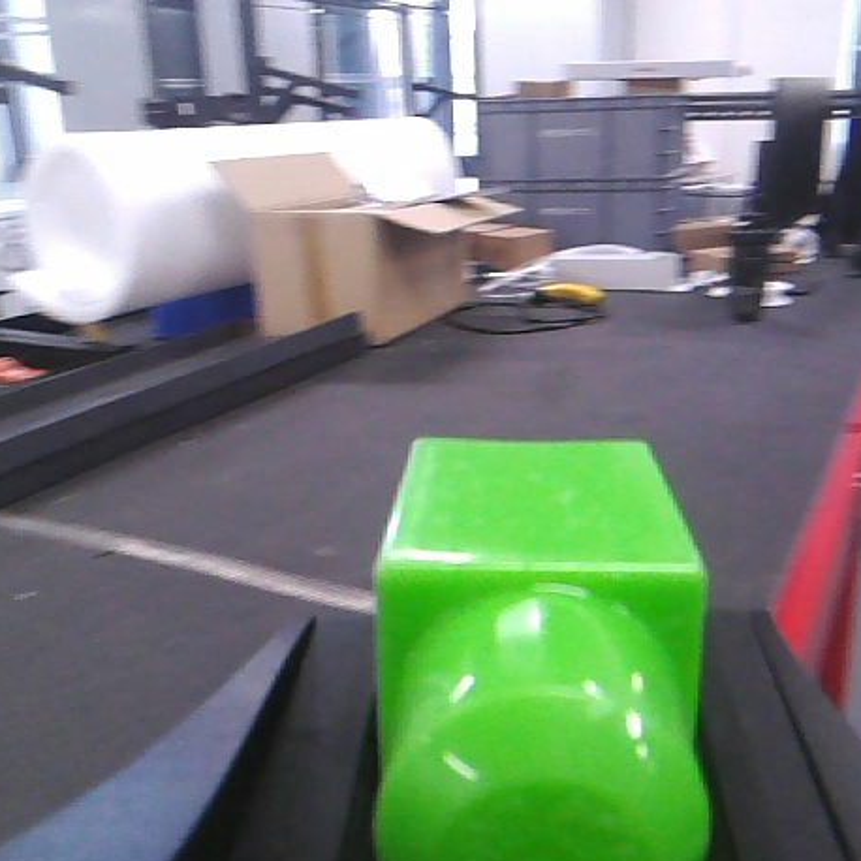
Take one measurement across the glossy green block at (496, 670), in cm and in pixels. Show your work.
Actual size ≈ 3.3 cm
Endpoints: (376, 670), (700, 670)
Size in pixels = 700 - 376 = 324 px
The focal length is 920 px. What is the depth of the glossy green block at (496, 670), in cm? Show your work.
Distance from the camera = focal length × actual size / size in pixels = 920 × 3.3 / 324 = 9.4 cm
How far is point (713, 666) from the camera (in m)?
0.107
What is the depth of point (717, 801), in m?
0.088
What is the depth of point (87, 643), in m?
0.752
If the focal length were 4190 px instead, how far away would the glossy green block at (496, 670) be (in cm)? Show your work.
Distance from the camera = focal length × actual size / size in pixels = 4190 × 3.3 / 324 = 42.7 cm
